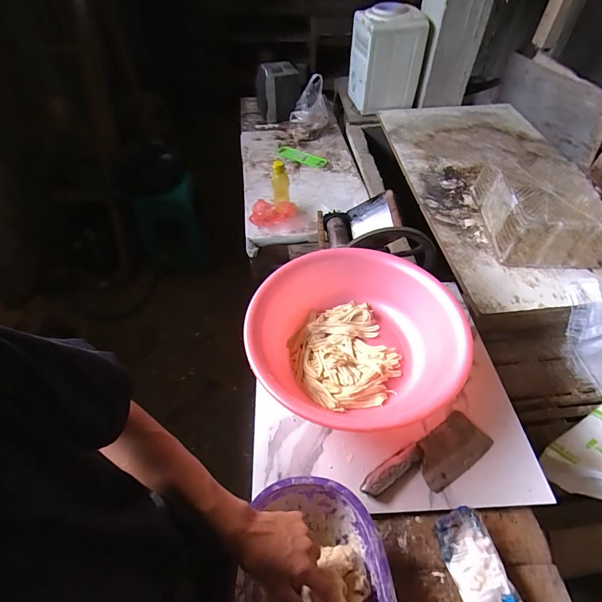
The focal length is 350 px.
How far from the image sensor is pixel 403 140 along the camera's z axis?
1850mm

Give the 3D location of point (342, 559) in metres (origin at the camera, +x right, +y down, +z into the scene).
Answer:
(0.058, 0.363, 0.484)

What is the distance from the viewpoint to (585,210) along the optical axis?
121.0cm

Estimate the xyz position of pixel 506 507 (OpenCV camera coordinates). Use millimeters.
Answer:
(337, 340, 569)

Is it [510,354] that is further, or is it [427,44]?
[427,44]

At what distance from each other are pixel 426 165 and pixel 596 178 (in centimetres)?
72.9

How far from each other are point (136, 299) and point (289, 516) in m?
1.764

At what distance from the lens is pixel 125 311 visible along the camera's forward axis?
6.338 feet

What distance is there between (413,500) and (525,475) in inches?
8.21

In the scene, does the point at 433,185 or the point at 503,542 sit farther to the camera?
the point at 433,185

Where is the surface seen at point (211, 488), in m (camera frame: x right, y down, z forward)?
(-0.113, 0.236, 0.436)

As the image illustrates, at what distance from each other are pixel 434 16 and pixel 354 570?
8.086 feet

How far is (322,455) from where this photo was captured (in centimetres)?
61.3

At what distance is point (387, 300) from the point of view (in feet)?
2.592

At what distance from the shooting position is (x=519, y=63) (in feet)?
6.258

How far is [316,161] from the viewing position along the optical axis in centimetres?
175.6

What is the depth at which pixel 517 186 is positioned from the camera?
4.143 feet

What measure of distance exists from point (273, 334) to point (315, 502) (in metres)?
0.344

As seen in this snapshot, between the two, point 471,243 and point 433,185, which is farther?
point 433,185

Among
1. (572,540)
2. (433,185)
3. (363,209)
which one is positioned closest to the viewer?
(572,540)

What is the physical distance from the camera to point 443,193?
1.509 meters

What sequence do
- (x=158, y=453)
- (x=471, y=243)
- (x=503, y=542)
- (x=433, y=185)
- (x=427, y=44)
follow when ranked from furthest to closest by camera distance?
(x=427, y=44) > (x=433, y=185) > (x=471, y=243) > (x=503, y=542) > (x=158, y=453)

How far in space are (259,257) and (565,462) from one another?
3.927 ft
